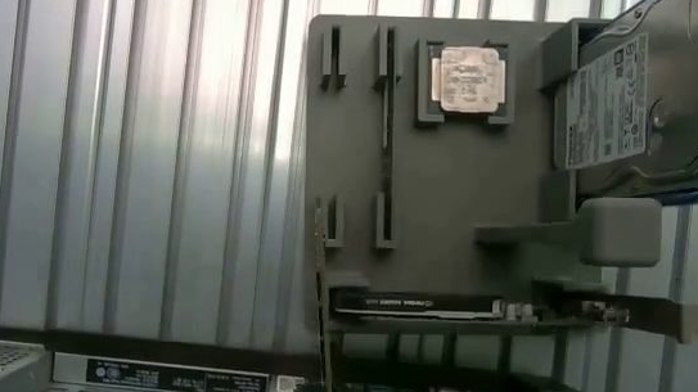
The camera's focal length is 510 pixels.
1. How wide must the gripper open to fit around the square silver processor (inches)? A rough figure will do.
2 inches.
